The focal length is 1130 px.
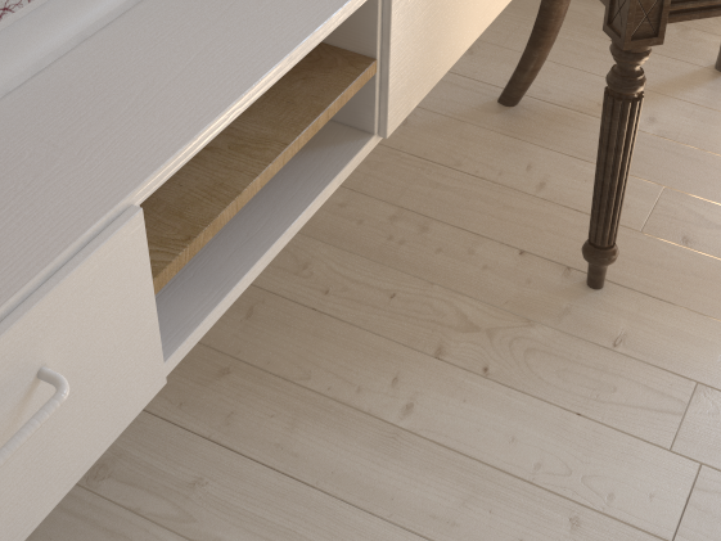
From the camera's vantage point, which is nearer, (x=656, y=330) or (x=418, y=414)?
(x=418, y=414)

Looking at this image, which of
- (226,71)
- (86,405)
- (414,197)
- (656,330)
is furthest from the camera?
(414,197)

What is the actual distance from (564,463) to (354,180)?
0.53 m

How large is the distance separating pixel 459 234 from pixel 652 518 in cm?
47

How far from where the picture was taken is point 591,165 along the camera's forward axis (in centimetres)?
160

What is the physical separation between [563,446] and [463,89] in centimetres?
69

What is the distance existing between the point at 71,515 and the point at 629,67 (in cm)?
74

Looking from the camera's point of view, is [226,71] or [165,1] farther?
[165,1]

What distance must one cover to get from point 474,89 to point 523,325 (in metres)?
0.51

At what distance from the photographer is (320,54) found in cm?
116

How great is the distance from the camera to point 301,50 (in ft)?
3.27

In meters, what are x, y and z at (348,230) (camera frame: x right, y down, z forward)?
(-0.01, -0.05, 1.49)

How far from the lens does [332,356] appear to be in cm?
132

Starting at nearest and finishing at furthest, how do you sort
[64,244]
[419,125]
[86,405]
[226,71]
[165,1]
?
[64,244], [86,405], [226,71], [165,1], [419,125]

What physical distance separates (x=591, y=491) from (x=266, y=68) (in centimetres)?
56

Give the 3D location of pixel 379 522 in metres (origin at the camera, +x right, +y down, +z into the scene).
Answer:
(0.02, 0.25, 1.16)

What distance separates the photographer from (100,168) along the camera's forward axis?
86 cm

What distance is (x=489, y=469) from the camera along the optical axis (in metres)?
1.21

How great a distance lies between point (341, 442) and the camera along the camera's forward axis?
48.6 inches

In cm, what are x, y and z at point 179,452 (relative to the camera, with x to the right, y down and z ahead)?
(-19, 19, 122)

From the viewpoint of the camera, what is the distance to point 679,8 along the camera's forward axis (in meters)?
1.17

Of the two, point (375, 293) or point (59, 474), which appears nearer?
point (59, 474)

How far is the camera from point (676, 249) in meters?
1.47
